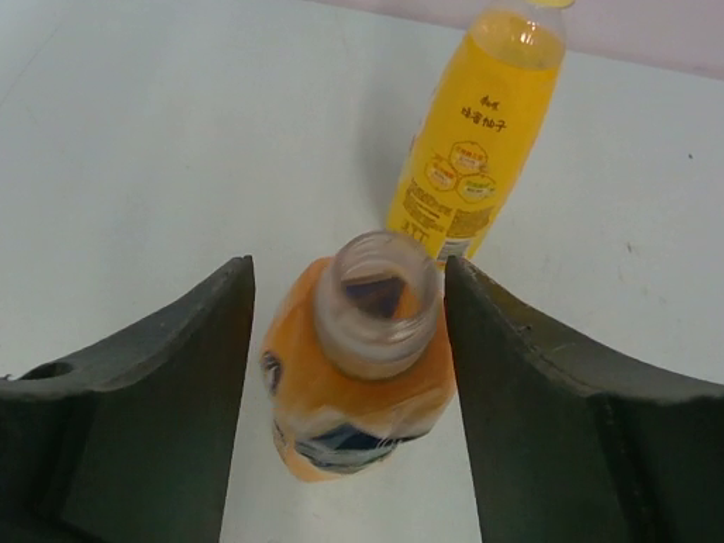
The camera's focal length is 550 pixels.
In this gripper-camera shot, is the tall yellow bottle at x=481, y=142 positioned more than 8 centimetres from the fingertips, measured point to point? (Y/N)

Y

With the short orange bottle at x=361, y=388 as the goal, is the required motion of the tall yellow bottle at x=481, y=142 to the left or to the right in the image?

left

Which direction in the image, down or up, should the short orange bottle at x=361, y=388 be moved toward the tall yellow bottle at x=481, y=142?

up

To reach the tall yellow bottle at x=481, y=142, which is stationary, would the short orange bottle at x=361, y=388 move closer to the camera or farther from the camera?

farther

